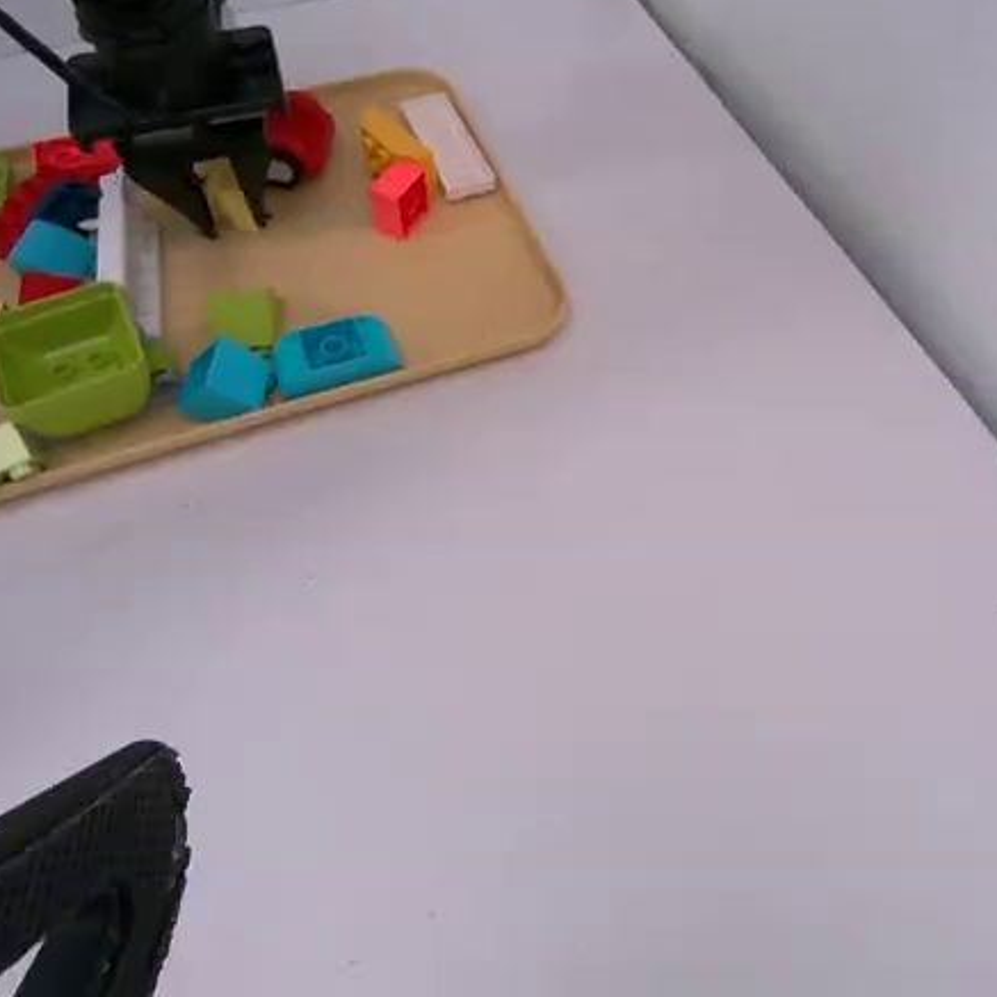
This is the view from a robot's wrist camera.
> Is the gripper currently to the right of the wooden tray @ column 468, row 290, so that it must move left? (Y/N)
Y
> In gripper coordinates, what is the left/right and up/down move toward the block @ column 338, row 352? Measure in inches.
5.6 to the left, 3.0 down
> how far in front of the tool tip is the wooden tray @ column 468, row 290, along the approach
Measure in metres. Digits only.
0.434
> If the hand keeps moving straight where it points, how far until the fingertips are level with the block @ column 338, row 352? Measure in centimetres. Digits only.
36.2
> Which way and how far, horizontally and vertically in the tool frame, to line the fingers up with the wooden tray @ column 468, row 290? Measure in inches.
3.3 to the left, 2.5 down
